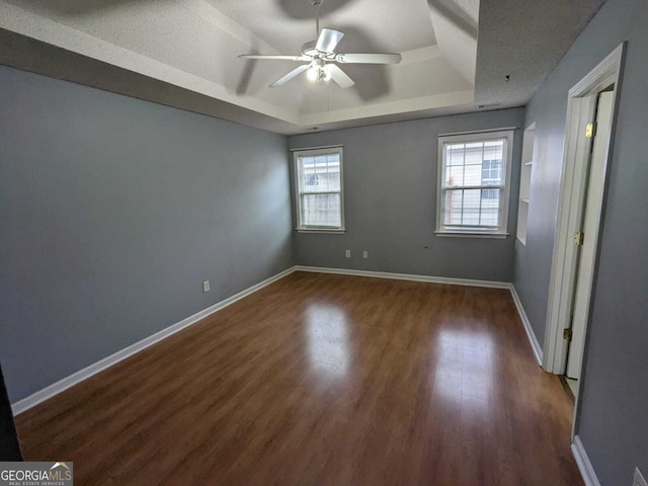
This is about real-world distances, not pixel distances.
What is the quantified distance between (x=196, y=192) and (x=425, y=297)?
3.12 m

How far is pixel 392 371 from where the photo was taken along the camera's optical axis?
7.65 feet

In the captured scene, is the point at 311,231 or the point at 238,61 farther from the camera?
the point at 311,231

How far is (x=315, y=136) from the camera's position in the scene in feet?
15.7

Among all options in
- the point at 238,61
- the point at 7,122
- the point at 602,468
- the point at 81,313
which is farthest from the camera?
the point at 238,61

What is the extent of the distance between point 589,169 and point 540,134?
1.02 meters

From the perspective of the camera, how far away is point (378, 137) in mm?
4375

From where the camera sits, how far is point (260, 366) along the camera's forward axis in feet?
8.15

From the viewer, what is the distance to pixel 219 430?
182cm

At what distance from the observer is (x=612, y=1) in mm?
1388

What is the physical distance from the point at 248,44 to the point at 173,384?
3.02 m

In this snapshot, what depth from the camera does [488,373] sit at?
2268 millimetres

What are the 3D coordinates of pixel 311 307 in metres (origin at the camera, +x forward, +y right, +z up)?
(3.68, -0.16, -0.81)

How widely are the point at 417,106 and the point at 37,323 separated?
4255 millimetres

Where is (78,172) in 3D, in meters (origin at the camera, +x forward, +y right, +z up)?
(2.29, -1.94, 0.55)

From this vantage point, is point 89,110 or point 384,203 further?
point 384,203

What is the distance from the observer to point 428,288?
4.16 meters

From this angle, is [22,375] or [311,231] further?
[311,231]

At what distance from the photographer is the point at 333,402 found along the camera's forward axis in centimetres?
202

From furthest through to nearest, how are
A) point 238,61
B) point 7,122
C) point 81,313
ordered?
point 238,61 → point 81,313 → point 7,122

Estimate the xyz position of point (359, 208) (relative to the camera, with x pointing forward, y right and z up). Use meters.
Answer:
(4.69, 0.58, 0.56)

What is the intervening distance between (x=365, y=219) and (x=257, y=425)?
3.40 metres

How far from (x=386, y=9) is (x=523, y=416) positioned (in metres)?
3.13
